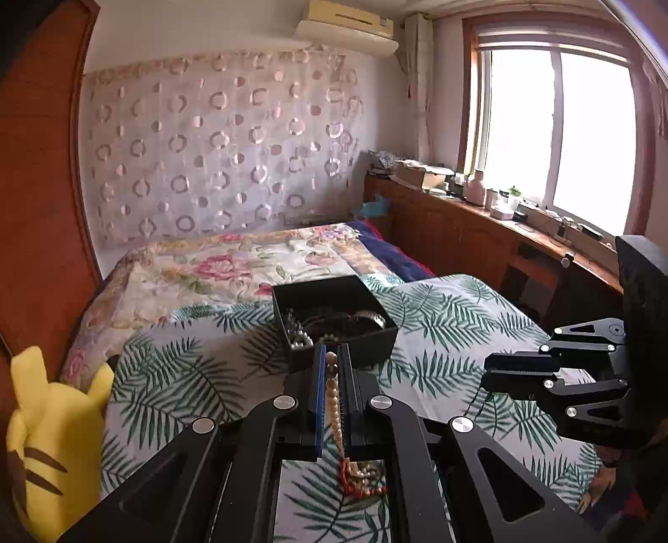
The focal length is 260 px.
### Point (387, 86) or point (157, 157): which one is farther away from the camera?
point (387, 86)

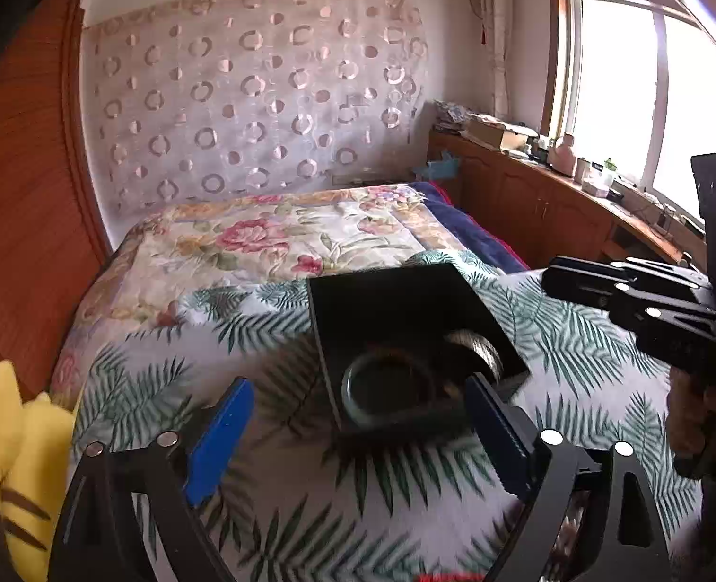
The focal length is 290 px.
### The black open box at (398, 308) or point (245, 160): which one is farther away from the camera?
point (245, 160)

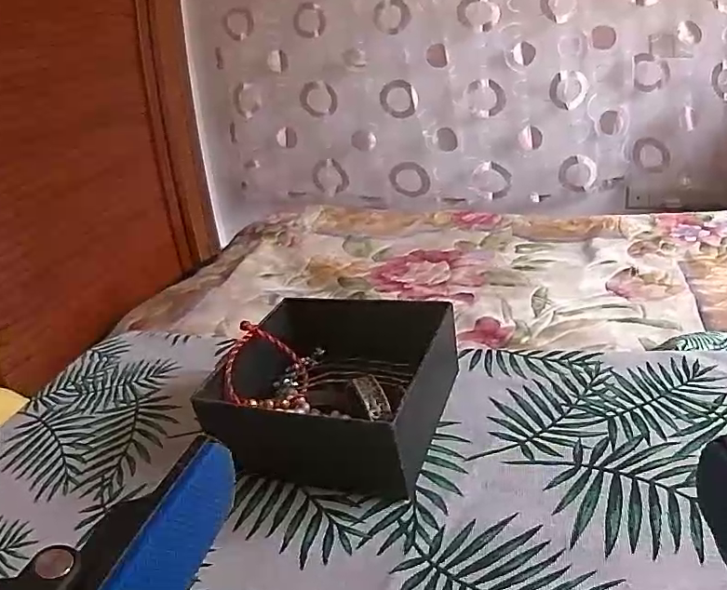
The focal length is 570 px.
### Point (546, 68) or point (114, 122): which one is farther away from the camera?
point (546, 68)

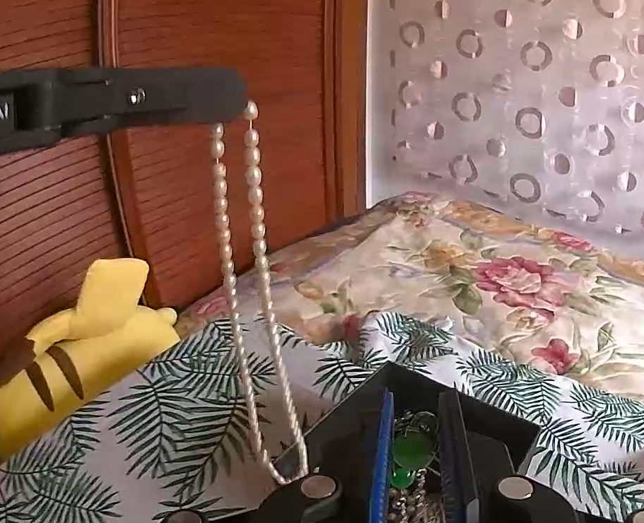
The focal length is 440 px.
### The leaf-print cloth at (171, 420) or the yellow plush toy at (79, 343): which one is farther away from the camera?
yellow plush toy

